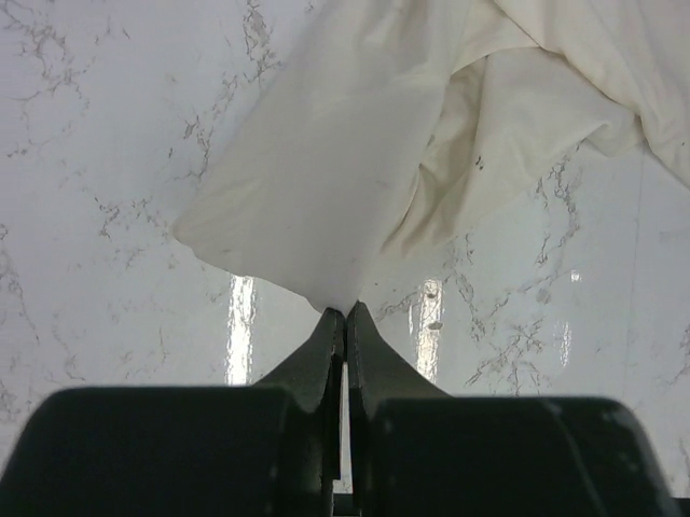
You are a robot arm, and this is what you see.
Input: Less than 60 centimeters between the lens and the surface at (597, 327)? Return a boolean.
Output: true
Input: how far the surface at (638, 394) from the surface at (52, 373)
(Unit: centimetres) Roughly is fine. Number only.
Output: 47
Input: How far away does the surface at (514, 436) sit from the point where this was shot? (Unit: centimetres) Roughly is fine. Number only.
Output: 3
Input: If I'm looking through this camera, how far away is the surface at (496, 305)? (Unit: centimetres) Roughly is fine. Number only.
Output: 34
